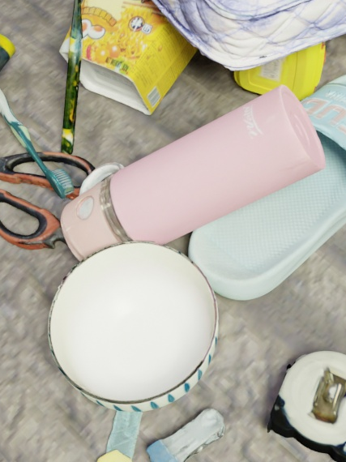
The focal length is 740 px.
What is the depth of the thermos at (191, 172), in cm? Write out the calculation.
Opposite edges: (66, 244), (312, 122)
True size across the view ≈ 20.3 cm
Size in the image = sqrt((312 - 66)^2 + (244 - 122)^2) = 275 px
Depth = focal length * true size / size in the image = 740 * 20.3 / 275 = 54.6 cm
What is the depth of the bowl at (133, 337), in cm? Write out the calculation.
Opposite edges: (47, 327), (218, 327)
True size across the view ≈ 12.1 cm
Size in the image = 218 - 47 = 171 px
Depth = focal length * true size / size in the image = 740 * 12.1 / 171 = 52.4 cm
